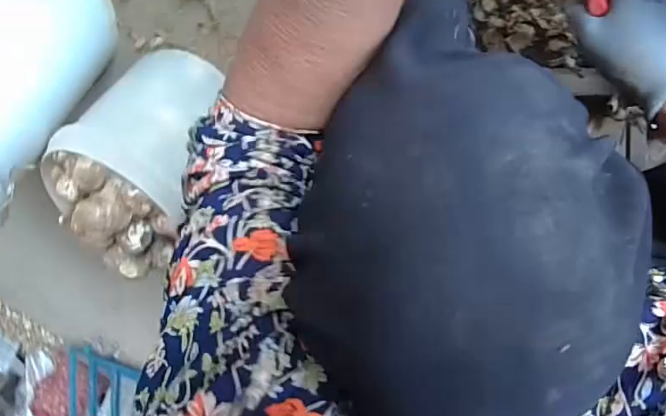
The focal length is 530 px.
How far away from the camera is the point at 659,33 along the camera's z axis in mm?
289

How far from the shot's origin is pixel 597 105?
1.879ft

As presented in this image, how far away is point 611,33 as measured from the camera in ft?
1.015

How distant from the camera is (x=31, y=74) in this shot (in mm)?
561

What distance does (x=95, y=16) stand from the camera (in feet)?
2.181

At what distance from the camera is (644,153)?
1.716 feet

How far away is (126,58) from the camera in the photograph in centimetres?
72.9

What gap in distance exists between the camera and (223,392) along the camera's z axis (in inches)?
6.77
